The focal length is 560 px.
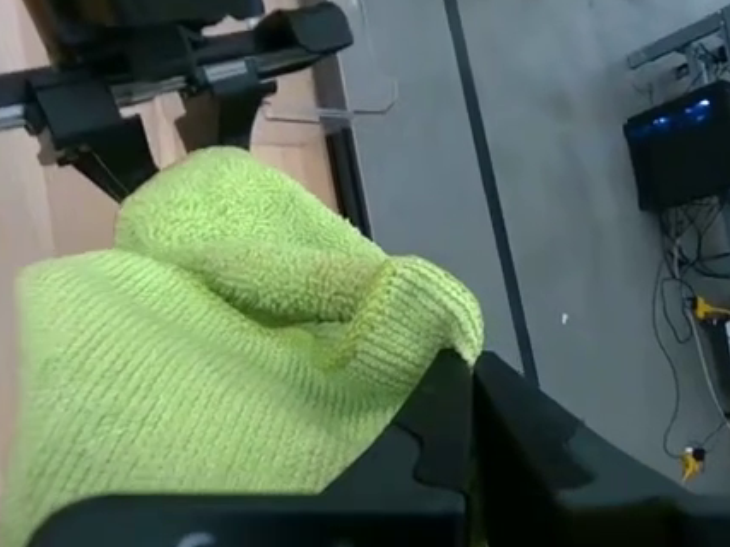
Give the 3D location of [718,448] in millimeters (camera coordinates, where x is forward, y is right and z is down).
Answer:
(2699, 1827, 905)

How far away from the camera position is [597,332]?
2.261 m

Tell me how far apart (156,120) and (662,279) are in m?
2.777

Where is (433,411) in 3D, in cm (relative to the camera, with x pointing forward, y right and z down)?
(7.5, 0.9, 1.9)

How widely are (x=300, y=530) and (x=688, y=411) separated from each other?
310.3 centimetres

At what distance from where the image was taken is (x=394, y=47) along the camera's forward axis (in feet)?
6.004

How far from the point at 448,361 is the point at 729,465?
134.42 inches

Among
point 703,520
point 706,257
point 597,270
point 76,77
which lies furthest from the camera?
point 706,257

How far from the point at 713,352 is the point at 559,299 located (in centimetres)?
134.8

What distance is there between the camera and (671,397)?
2528mm

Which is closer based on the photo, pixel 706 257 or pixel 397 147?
pixel 397 147

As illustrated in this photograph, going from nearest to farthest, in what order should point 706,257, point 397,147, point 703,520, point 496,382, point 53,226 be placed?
point 703,520, point 496,382, point 53,226, point 397,147, point 706,257

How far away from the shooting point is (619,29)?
2809 mm

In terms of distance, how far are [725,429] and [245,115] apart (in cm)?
334.6

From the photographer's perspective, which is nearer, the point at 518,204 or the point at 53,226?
the point at 53,226

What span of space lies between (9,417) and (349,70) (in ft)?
1.300

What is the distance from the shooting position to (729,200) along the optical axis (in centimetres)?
286.9

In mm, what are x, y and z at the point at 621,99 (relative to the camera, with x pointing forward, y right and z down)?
(2708, 1293, -874)

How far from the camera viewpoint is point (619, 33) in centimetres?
280.3

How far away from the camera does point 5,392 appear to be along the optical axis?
368mm

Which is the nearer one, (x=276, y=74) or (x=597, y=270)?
(x=276, y=74)

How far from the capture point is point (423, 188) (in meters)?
1.801

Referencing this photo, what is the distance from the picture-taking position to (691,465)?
2.525 m
